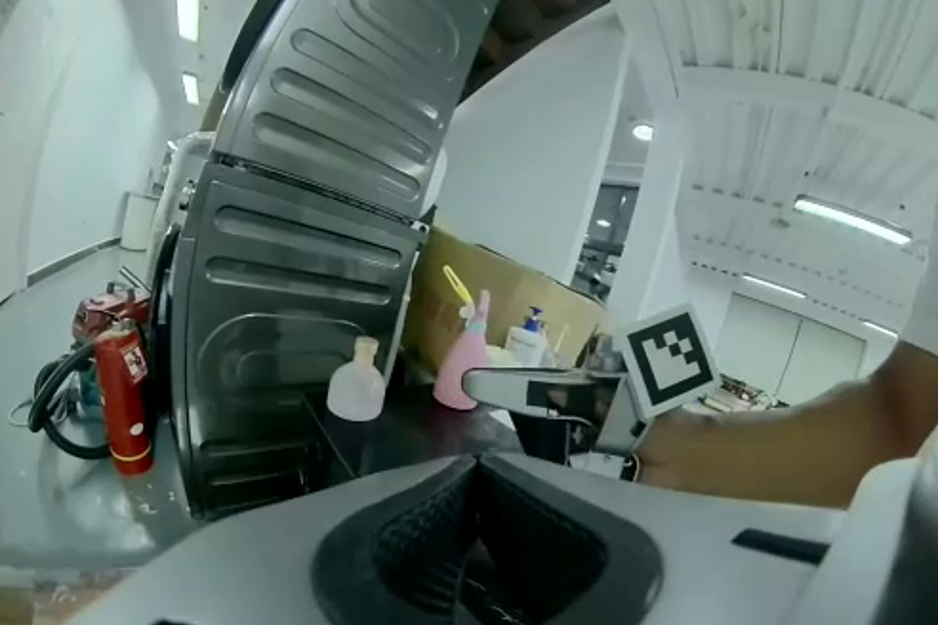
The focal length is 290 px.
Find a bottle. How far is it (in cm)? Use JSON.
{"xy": [357, 385], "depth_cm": 36.9}
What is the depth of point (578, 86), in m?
1.28
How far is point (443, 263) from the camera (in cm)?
96.4
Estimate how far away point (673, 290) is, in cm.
575.0
